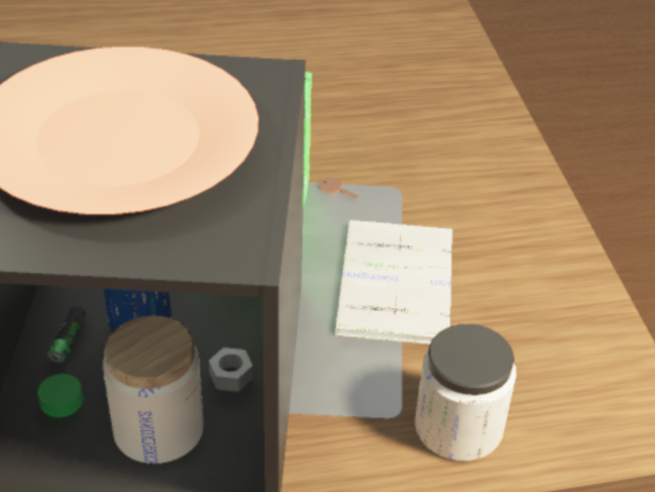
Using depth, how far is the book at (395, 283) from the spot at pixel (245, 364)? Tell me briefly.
Just about 0.217 m.

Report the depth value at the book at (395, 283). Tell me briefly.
Close to 1.242 m.

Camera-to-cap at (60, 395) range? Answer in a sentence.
That's 1.086 m.

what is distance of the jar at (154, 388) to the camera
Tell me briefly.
Close to 0.980 m.

